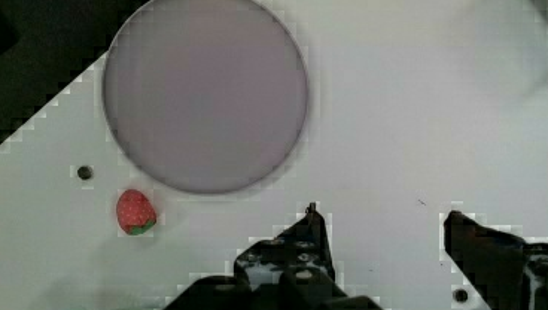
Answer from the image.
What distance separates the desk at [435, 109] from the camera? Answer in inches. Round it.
20
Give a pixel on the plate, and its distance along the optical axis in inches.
[204, 88], 20 inches
